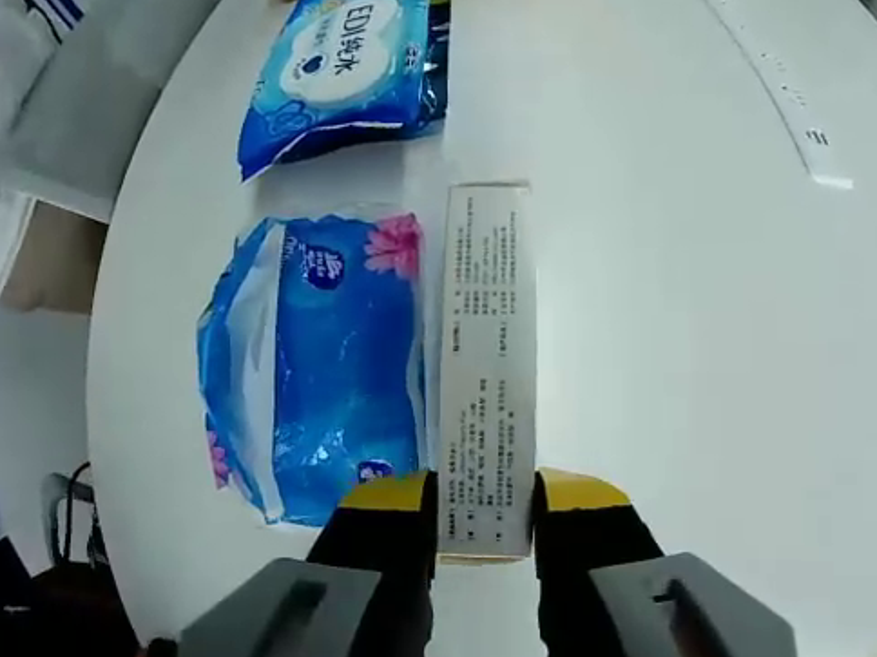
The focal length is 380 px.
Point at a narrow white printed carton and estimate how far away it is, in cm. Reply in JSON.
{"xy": [486, 350], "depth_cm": 10.3}
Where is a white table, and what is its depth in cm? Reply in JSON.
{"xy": [682, 294], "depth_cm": 16.9}
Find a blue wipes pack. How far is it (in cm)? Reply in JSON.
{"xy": [343, 67], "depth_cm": 17.6}
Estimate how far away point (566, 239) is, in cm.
18.0
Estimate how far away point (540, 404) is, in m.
0.162
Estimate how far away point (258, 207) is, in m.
0.199
